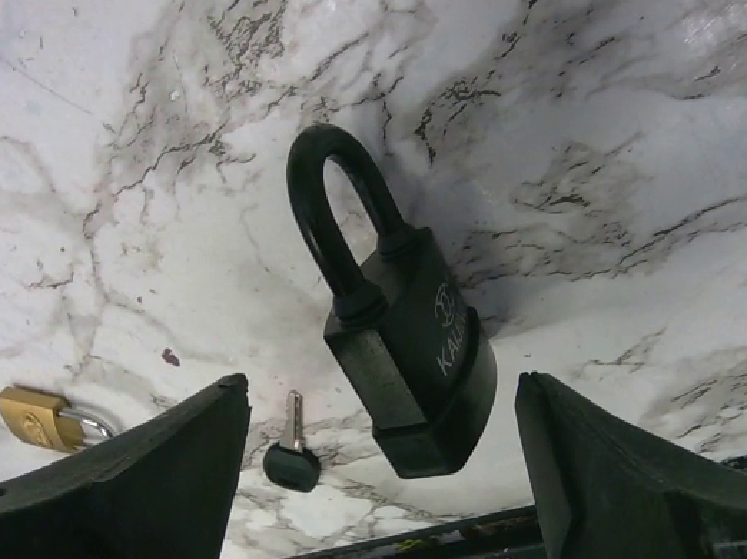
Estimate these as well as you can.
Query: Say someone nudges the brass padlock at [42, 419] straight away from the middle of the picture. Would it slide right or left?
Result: left
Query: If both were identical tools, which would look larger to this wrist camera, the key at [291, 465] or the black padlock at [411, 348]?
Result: the black padlock
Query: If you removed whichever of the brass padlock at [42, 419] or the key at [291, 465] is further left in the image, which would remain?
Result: the key
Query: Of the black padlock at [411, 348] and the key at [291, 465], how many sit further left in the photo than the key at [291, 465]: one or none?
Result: none
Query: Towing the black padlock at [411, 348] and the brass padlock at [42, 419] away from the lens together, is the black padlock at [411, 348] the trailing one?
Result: yes
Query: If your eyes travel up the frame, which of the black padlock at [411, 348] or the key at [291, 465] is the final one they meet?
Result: the black padlock
